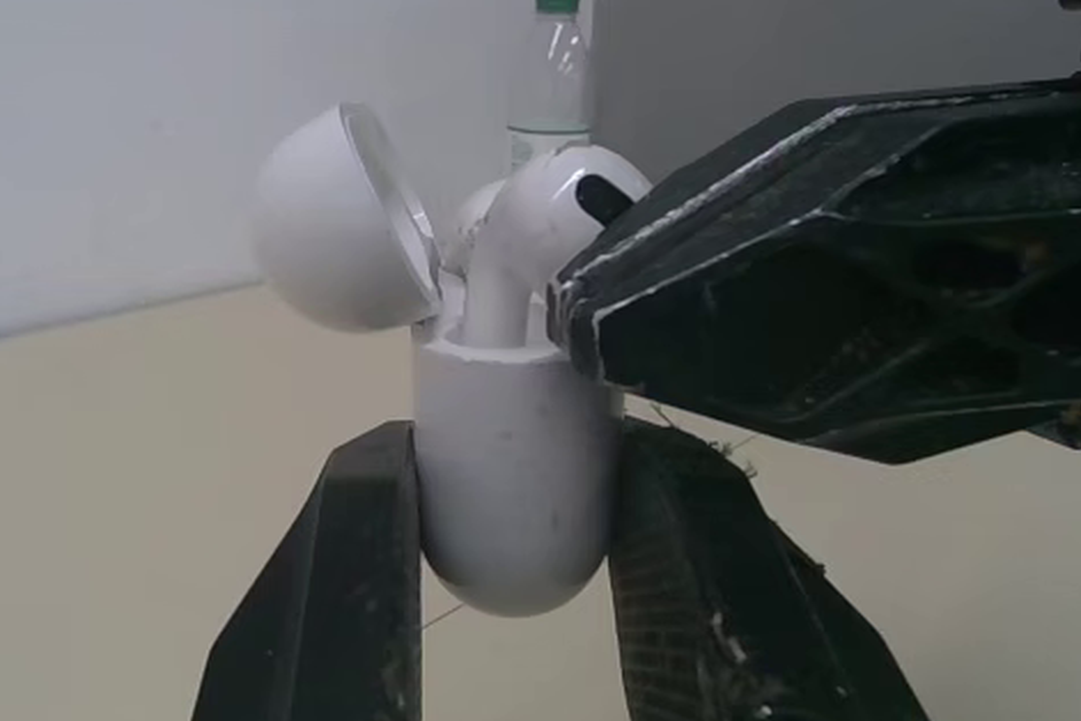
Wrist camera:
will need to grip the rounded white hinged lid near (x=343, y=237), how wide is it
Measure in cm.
1.6 cm
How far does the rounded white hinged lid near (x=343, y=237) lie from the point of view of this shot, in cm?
7.9 cm
